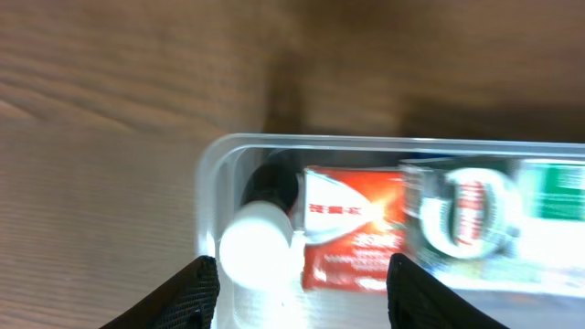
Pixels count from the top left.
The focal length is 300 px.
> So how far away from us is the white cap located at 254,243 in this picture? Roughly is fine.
~12 cm
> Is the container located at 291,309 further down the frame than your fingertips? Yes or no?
yes
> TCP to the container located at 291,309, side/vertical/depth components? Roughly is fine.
left 0 cm; down 15 cm; forward 10 cm
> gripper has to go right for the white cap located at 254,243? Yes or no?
no
